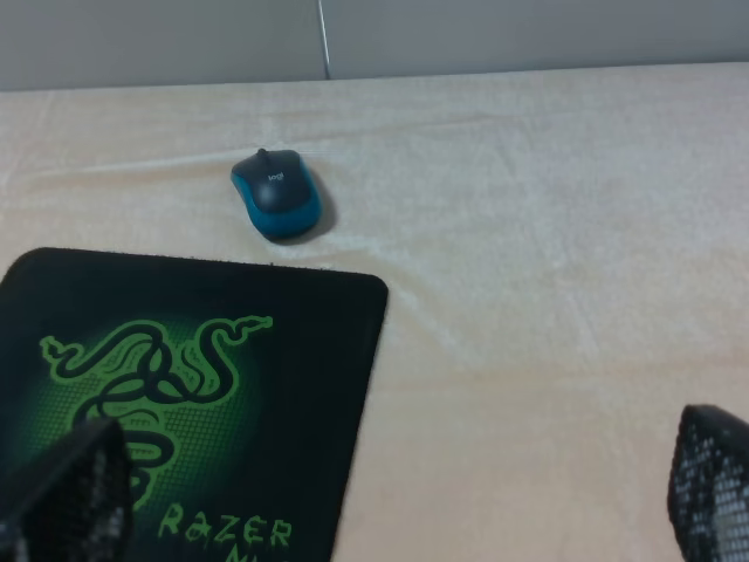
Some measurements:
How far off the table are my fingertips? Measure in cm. 26.0 cm
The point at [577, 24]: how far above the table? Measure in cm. 3.8 cm
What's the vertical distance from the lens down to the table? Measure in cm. 37.0 cm
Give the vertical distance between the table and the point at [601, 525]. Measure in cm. 0.0 cm
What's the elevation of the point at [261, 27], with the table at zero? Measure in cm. 5.2 cm
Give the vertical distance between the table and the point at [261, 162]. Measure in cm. 3.6 cm
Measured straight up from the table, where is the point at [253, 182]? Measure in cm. 3.7 cm
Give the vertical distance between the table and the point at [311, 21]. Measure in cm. 5.5 cm
